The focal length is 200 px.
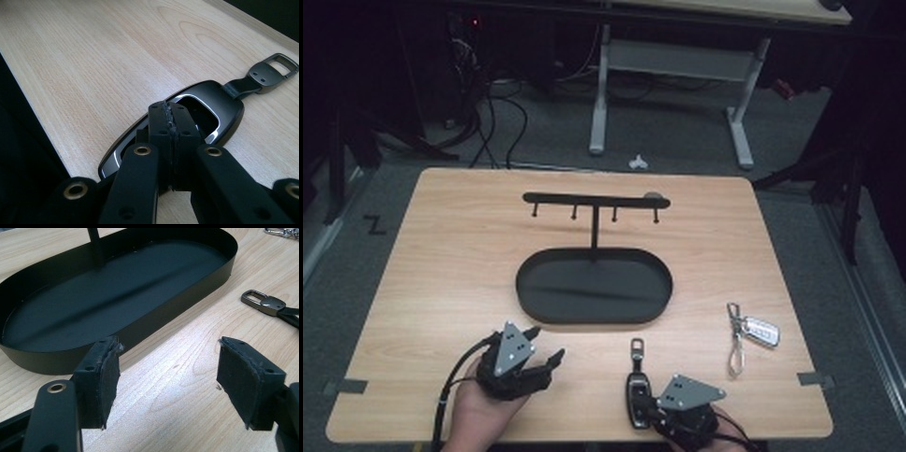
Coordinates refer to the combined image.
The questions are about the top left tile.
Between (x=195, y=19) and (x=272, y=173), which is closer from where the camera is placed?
(x=272, y=173)

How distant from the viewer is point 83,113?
0.131m

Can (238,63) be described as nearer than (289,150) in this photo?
No

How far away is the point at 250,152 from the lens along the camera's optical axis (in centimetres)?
11.7

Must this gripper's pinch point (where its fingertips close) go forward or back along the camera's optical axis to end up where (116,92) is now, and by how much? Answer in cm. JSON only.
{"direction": "forward", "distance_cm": 2.7}

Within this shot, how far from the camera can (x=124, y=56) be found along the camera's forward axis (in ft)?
0.516

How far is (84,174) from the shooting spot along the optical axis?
4.37 inches

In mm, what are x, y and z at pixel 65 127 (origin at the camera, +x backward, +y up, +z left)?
(-126, -10, 52)

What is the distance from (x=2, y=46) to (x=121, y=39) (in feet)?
0.320

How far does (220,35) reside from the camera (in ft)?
0.555

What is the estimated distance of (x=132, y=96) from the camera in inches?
5.42

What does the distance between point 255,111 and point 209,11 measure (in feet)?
0.357

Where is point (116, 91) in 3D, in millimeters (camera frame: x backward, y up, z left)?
(-140, 15, 23)

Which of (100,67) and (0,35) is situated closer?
(100,67)

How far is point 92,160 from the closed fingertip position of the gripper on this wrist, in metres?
0.046

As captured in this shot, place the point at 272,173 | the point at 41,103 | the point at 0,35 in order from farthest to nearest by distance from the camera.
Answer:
the point at 0,35
the point at 41,103
the point at 272,173

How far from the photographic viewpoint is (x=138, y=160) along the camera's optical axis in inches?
2.59

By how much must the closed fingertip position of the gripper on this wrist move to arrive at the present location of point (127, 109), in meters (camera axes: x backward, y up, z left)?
(-0.020, 0.008, 0.023)

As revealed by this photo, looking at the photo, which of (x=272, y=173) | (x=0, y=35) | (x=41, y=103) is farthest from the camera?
(x=0, y=35)

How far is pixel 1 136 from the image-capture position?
18.1cm

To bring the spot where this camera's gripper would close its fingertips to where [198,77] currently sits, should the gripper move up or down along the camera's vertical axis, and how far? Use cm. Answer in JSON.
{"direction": "up", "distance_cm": 3.2}

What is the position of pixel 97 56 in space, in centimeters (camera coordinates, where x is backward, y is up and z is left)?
(-15.8, 4.3, 4.0)

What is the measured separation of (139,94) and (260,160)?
0.083 metres

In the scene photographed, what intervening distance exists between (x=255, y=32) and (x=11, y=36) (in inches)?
8.13

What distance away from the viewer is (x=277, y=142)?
12.0 centimetres

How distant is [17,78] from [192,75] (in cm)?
12.7

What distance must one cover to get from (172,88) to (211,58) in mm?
43
